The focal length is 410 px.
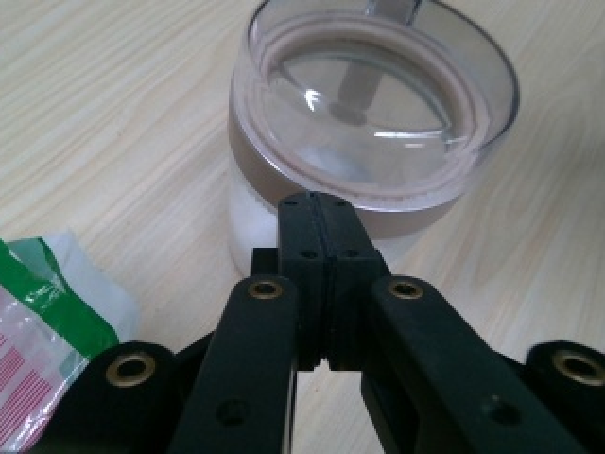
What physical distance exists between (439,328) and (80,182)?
0.189 m

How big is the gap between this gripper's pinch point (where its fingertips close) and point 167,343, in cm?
9.6

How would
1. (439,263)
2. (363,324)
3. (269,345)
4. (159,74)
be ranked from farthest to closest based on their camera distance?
(159,74), (439,263), (363,324), (269,345)

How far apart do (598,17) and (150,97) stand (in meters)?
0.359

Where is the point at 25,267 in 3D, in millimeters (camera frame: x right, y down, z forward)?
(-91, 13, 130)

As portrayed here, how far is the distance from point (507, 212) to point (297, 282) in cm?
18.8

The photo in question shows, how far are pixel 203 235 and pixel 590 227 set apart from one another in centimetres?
21.3

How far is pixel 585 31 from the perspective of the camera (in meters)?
0.331

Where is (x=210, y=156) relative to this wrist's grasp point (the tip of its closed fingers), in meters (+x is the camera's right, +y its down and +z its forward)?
(-0.054, -0.040, 0.105)

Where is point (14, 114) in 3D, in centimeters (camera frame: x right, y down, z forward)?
(-15.3, -6.0, 20.9)

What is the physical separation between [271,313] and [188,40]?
238 mm

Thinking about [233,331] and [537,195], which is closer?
[233,331]

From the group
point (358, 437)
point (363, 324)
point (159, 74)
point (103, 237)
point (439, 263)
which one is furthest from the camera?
point (159, 74)

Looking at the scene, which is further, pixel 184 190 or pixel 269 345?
pixel 184 190

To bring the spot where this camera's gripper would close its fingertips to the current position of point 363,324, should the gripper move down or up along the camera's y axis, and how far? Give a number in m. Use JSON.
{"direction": "down", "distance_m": 0.017}

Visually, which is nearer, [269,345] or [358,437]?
[269,345]

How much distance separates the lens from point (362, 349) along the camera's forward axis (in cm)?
8.5

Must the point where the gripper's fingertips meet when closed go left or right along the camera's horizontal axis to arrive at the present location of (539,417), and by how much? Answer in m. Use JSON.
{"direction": "right", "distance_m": 0.024}

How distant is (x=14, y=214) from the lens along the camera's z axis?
18.4 centimetres

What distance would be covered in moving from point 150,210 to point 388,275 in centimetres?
14.7

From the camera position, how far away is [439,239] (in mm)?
216

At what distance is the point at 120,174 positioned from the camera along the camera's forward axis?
0.665ft

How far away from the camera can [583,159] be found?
262 millimetres

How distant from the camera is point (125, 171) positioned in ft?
0.670

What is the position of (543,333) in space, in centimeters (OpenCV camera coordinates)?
(11.5, 5.1, 20.1)

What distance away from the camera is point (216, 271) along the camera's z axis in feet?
0.615

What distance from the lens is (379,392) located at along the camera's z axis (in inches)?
2.97
